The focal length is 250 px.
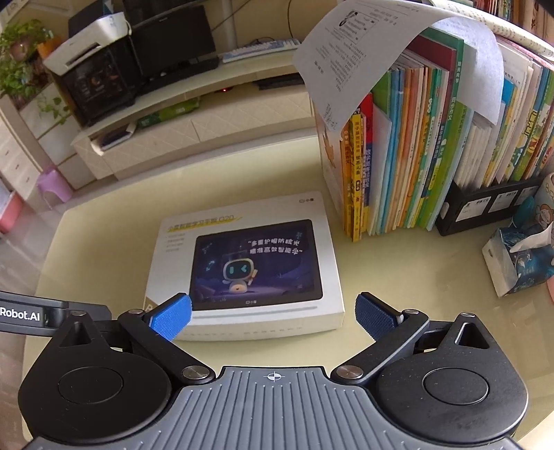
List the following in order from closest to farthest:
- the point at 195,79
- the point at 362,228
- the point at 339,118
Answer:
the point at 339,118 → the point at 362,228 → the point at 195,79

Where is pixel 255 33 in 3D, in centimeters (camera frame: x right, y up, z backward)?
(-9.9, 108.8, -106.4)

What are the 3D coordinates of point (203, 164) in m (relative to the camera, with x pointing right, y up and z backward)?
(-0.160, 0.164, -0.557)

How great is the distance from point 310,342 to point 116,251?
1.353 ft

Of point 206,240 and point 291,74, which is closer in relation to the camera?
point 206,240

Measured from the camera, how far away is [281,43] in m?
1.05

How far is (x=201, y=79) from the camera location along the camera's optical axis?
3.306ft

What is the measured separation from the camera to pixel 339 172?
1.033 ft

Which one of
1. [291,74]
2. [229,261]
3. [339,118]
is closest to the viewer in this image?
[339,118]

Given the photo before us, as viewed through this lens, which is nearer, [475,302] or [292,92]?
[475,302]

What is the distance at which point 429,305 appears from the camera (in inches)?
11.73

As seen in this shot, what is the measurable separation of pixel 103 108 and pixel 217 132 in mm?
693

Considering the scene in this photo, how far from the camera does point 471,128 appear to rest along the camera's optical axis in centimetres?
20.9

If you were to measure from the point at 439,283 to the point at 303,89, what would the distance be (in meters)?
1.04

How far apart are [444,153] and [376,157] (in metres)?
0.10

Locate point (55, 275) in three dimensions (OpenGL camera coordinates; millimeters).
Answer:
(-537, -94, -466)

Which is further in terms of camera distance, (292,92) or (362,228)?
(292,92)

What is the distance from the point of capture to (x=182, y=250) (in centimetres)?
34.1

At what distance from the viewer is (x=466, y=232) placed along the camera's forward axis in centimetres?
34.3

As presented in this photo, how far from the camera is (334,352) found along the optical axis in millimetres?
294

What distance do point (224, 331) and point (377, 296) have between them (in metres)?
0.20

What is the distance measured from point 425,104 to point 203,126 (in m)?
1.09

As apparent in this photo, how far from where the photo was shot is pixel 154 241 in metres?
0.46
